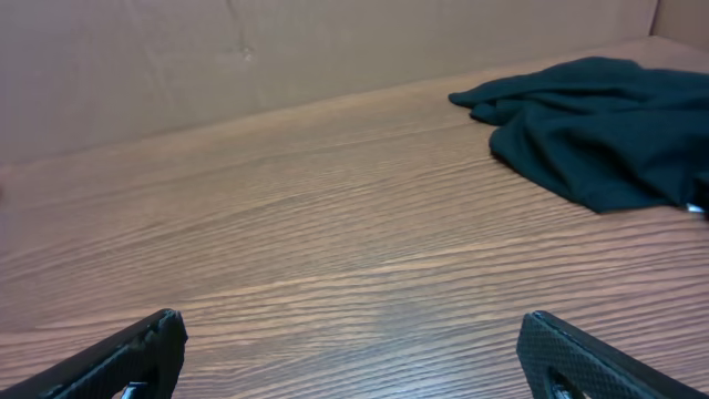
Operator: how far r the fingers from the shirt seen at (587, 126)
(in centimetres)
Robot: approx. 32.4 cm
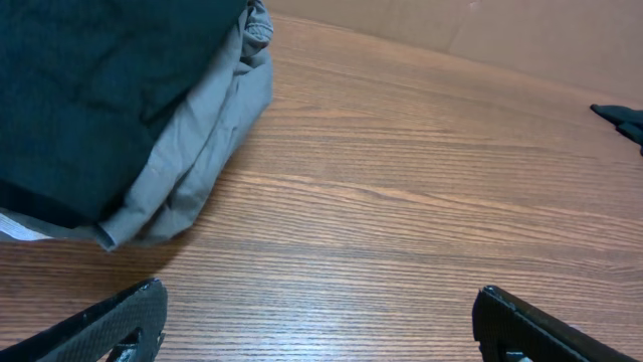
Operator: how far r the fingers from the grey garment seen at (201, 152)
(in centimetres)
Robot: approx. 12.7 cm
